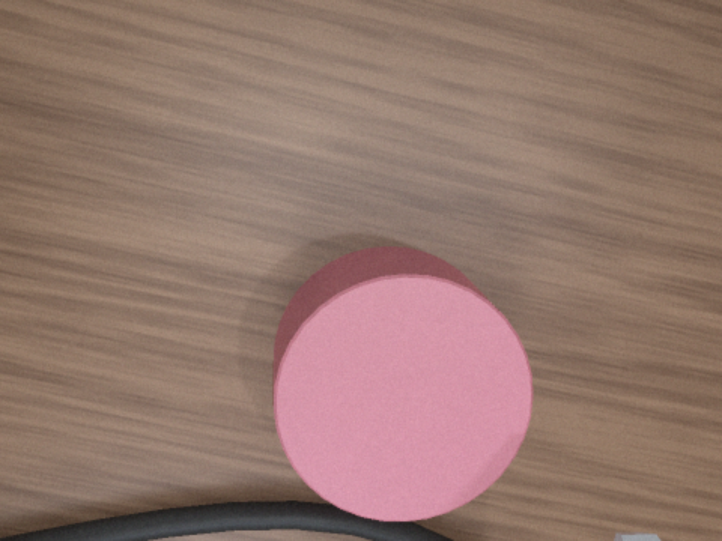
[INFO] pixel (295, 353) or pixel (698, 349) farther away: Pixel (698, 349).
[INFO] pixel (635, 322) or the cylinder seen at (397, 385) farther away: Pixel (635, 322).
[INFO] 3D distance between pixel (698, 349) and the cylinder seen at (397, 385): 6.6 centimeters.
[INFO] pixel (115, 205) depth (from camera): 15.7 centimeters.
